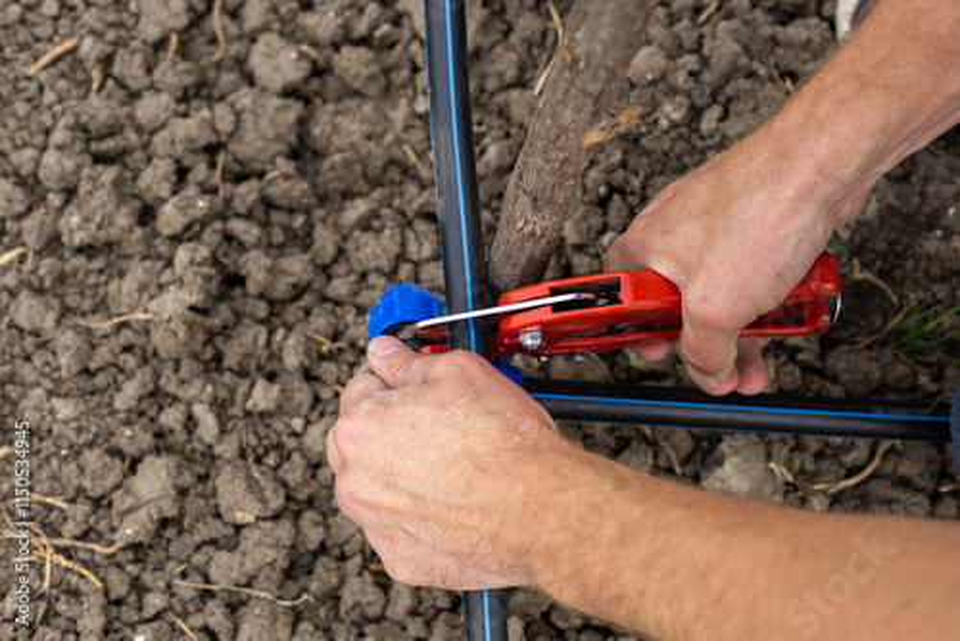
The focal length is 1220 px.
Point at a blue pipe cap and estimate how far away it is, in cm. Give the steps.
Location: (402, 308)
Opposite edges: (367, 321), (434, 296)
Size in the image = sqrt((434 - 367)^2 + (321 - 296)^2) = 72 px
Actual size: about 3.2 cm
Depth = focal length * actual size / size in the image = 1220 * 3.2 / 72 = 54.2 cm
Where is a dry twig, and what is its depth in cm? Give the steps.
Location: (244, 592)
Opposite edges: (173, 580), (304, 601)
Size in the image = sqrt((304 - 173)^2 + (601 - 580)^2) = 133 px
Actual size: about 7.1 cm
Depth = focal length * actual size / size in the image = 1220 * 7.1 / 133 = 65.1 cm
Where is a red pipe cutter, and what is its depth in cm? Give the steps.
Location: (621, 315)
Opposite edges: (394, 331), (840, 300)
Size in the image = sqrt((840 - 394)^2 + (331 - 300)^2) = 447 px
Actual size: about 19.5 cm
Depth = focal length * actual size / size in the image = 1220 * 19.5 / 447 = 53.2 cm
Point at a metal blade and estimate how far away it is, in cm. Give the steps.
Location: (494, 311)
Opposite edges: (400, 331), (592, 294)
Size in the image = sqrt((592 - 400)^2 + (331 - 294)^2) = 196 px
Actual size: about 9.0 cm
Depth = focal length * actual size / size in the image = 1220 * 9.0 / 196 = 56.0 cm
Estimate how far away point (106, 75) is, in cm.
74.3
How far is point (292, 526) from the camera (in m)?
0.665
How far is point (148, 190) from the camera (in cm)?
71.2
